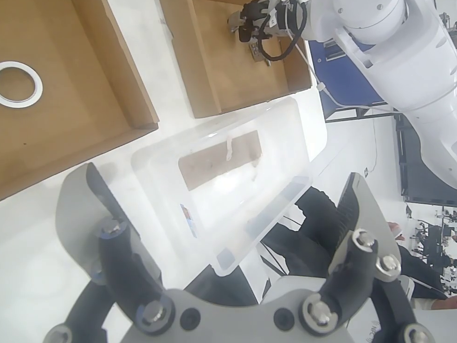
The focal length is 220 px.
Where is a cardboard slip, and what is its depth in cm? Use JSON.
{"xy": [212, 157], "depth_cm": 42.5}
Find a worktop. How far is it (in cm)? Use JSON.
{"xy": [13, 245], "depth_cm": 23.2}
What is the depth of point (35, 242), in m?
0.245
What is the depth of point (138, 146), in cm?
33.0
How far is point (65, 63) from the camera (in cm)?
25.8
